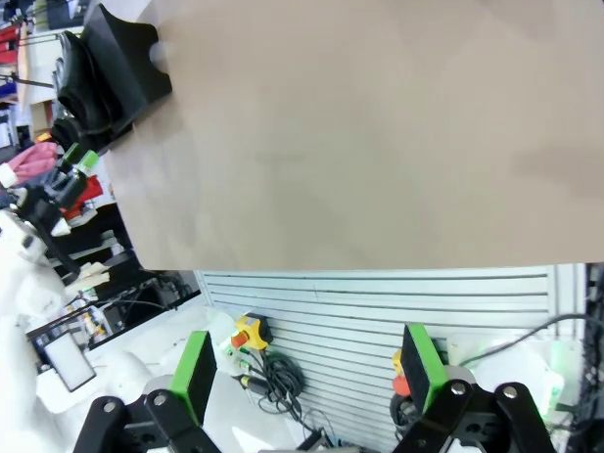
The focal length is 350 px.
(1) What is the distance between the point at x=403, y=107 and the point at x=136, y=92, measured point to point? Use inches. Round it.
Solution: 19 inches
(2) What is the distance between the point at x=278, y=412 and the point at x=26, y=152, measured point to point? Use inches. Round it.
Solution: 77 inches
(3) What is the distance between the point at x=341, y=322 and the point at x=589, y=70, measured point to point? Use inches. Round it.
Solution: 26 inches
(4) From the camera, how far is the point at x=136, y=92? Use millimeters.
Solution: 585 millimeters
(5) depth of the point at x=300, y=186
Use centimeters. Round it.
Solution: 50 centimeters
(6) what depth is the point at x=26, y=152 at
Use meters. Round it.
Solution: 1.62 meters
